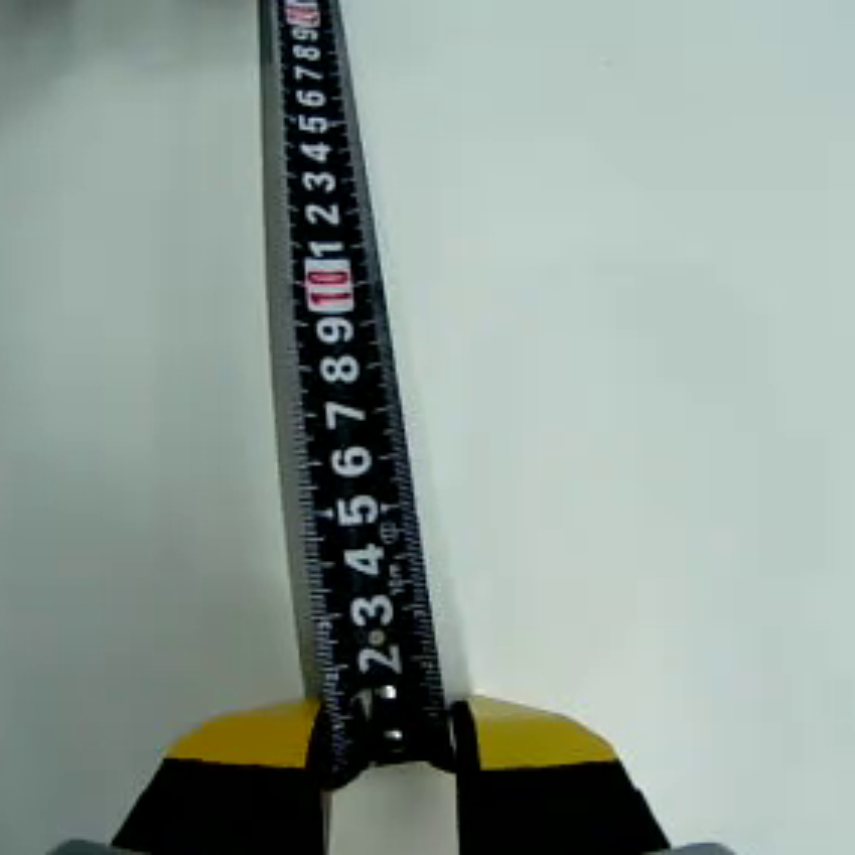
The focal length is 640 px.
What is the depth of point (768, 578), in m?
0.132
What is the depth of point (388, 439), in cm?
12.6
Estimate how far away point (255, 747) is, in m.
0.084
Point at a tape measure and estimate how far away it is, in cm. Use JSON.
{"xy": [342, 436], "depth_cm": 12.5}
